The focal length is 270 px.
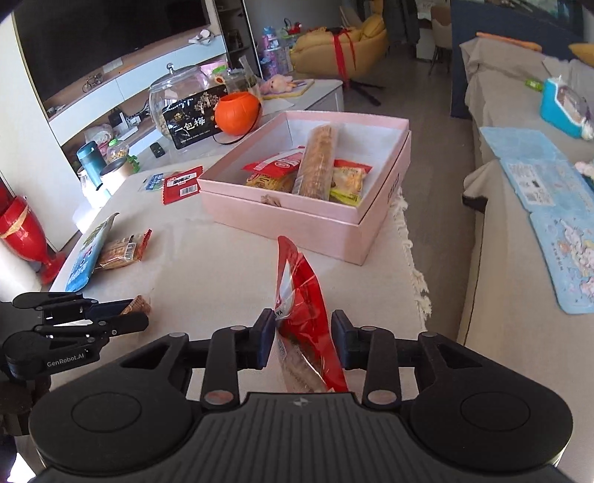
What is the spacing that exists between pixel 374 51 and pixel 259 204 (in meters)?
1.86

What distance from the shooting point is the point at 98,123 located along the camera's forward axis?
4.957 feet

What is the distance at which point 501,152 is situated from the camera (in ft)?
1.66

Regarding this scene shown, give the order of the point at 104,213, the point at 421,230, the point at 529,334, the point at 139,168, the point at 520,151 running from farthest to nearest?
the point at 421,230 → the point at 139,168 → the point at 520,151 → the point at 104,213 → the point at 529,334

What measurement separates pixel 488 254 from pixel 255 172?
17.97 inches

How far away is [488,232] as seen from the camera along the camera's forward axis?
0.50m

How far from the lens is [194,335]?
23.2 centimetres

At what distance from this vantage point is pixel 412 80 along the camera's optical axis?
2220mm

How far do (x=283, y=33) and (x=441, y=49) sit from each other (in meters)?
2.04

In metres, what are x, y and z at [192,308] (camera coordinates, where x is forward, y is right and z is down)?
(0.254, -0.106, 0.057)

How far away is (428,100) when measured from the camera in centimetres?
181.4

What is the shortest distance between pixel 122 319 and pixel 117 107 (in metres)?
2.25

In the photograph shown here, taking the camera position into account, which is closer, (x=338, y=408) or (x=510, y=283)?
(x=338, y=408)

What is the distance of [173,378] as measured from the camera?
0.06 m

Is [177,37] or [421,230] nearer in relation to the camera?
[421,230]

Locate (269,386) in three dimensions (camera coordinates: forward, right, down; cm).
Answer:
(19.2, -2.3, 10.3)

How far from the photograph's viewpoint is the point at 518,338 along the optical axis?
0.25 meters
